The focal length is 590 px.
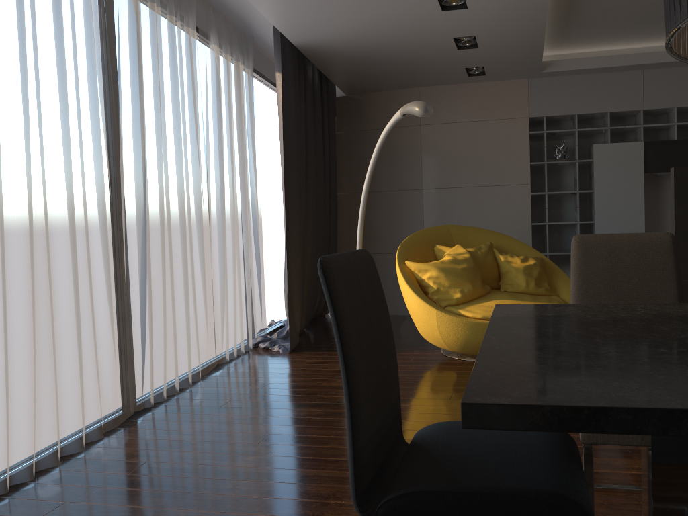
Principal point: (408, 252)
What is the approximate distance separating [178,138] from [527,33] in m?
2.77

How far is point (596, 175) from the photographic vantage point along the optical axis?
6.10m

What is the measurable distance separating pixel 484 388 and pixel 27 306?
228 cm

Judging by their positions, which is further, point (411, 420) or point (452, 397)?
point (452, 397)

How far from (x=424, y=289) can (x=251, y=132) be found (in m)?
2.06

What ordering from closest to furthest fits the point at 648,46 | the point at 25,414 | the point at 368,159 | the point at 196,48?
the point at 25,414
the point at 196,48
the point at 648,46
the point at 368,159

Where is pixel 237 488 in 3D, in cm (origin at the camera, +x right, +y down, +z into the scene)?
(-68, 94, 234)

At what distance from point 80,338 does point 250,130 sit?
2.74 m

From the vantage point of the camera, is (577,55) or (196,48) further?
(577,55)

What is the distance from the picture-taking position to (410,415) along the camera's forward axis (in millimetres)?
3168

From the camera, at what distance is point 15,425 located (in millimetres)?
2430

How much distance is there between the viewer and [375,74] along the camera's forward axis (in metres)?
5.82

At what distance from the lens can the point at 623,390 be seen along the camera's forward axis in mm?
916

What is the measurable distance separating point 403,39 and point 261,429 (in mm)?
3200

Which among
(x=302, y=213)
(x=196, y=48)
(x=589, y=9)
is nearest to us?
(x=196, y=48)

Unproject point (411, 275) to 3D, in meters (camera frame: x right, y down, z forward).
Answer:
(0.02, 0.18, 4.43)

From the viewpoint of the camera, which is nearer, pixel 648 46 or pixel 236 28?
pixel 236 28

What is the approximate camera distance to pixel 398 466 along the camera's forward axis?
4.62ft

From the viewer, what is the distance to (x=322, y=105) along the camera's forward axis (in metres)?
6.19

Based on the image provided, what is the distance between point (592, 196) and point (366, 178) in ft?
9.49

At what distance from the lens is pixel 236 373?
4.21 meters

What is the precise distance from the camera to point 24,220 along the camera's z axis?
8.07ft

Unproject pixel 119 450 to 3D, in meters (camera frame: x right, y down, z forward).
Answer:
(-1.37, 0.94, 2.80)
